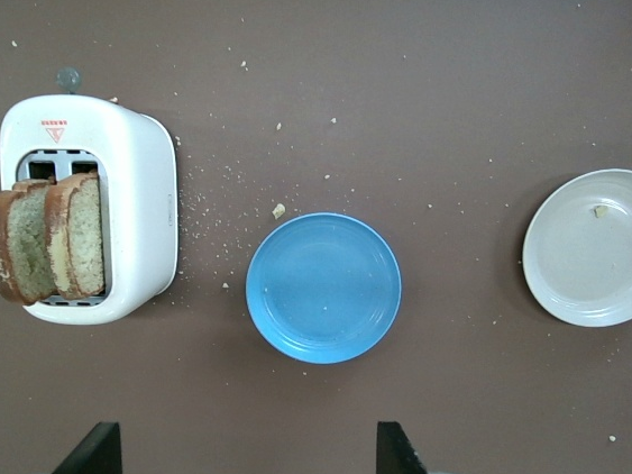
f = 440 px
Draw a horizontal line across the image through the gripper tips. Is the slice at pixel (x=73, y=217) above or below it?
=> Above.
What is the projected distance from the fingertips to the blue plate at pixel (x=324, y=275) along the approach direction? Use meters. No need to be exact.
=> 0.41 m.
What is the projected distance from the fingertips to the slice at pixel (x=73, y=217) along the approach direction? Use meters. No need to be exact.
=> 0.20 m.
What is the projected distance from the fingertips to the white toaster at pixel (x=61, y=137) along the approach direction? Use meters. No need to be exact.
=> 0.25 m.
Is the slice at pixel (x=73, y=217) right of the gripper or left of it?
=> Left.
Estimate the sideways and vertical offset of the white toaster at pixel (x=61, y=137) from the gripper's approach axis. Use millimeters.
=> Left by 189 mm and up by 160 mm.
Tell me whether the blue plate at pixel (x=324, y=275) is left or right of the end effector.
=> Right.
